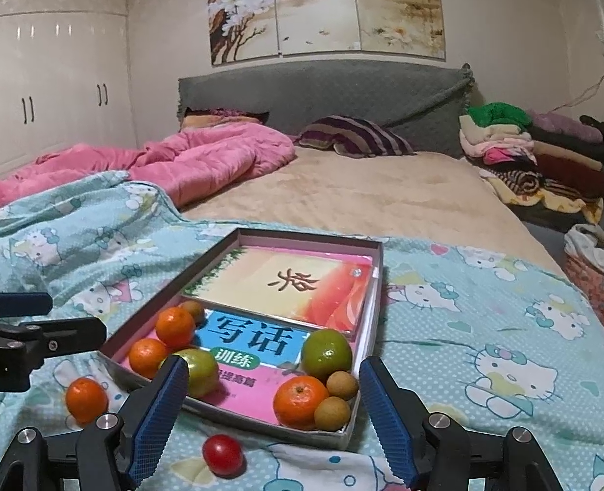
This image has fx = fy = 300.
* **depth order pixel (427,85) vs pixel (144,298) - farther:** Pixel (427,85).
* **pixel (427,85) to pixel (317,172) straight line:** 4 ft.
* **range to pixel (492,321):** 1 ft.
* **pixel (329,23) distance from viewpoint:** 6 ft.
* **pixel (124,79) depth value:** 8 ft.
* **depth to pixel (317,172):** 3 ft.
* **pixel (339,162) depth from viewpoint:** 4 ft.
